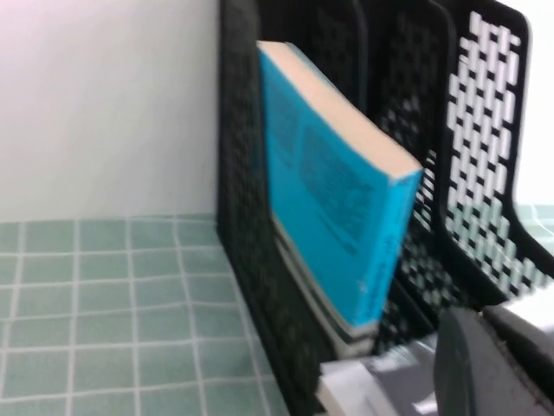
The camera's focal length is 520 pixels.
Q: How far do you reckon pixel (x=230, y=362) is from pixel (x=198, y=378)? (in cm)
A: 3.1 centimeters
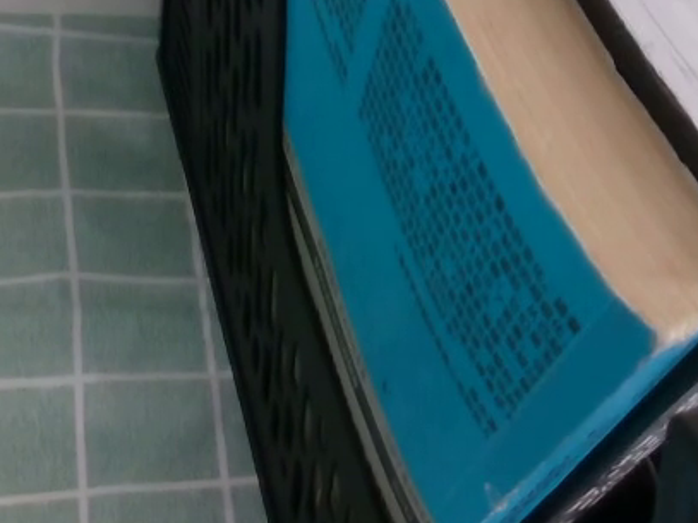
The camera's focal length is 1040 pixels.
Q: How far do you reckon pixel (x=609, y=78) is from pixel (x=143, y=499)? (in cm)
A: 26.2 centimeters
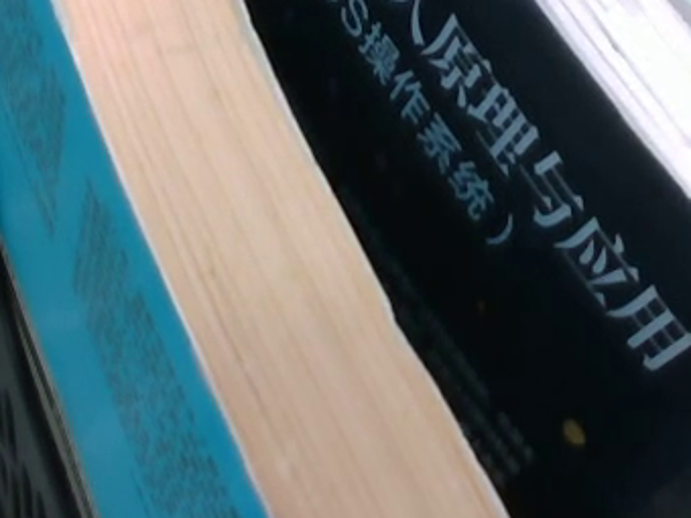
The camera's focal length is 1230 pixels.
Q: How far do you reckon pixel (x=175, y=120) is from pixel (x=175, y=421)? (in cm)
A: 4.0 centimeters
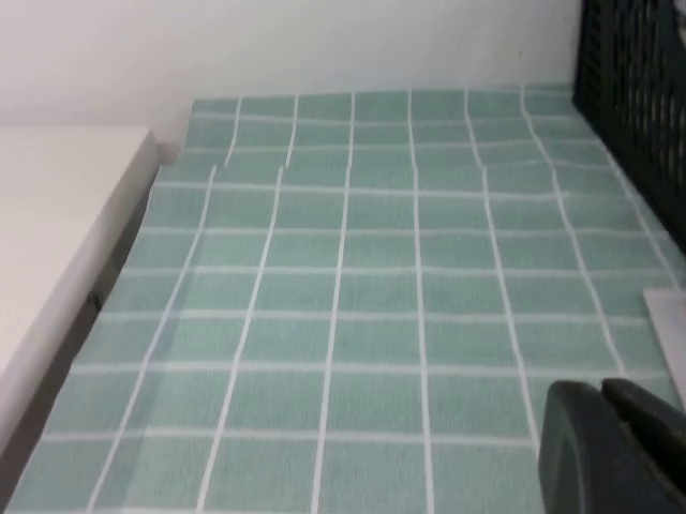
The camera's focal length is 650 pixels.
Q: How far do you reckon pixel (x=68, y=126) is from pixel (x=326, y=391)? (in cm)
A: 40.1 centimeters
